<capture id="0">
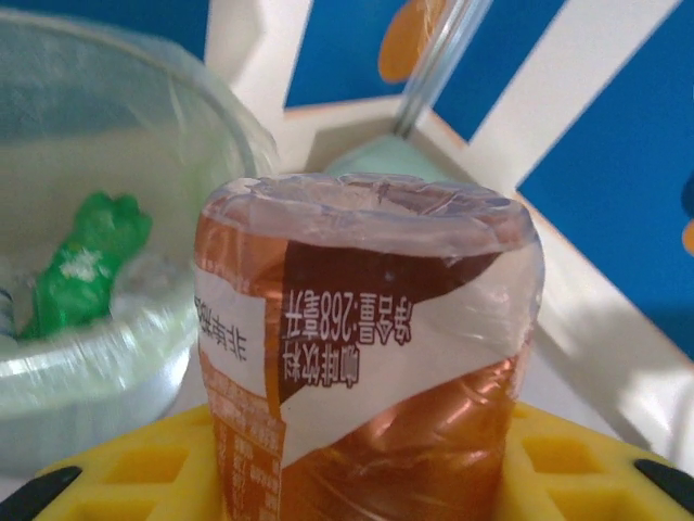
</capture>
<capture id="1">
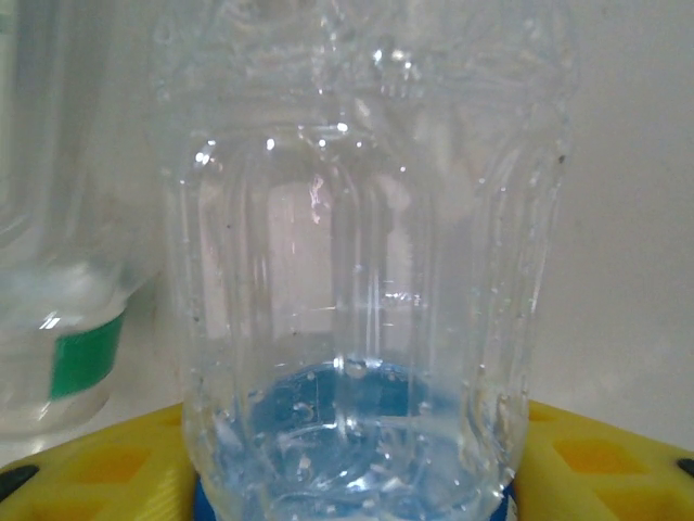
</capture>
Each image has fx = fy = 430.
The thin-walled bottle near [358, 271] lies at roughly 11.3 cm from the camera.
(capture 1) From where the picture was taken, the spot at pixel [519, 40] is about 10.3 cm away.
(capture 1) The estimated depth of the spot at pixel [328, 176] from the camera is 11.4 cm.
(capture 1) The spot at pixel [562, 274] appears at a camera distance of 11.5 cm.
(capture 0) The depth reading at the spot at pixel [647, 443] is 65.5 cm.
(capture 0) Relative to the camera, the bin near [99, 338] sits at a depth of 17.8 cm.
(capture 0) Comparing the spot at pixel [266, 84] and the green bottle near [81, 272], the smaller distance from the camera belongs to the green bottle near [81, 272].
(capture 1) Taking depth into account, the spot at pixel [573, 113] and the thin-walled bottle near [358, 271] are 6.8 cm apart.
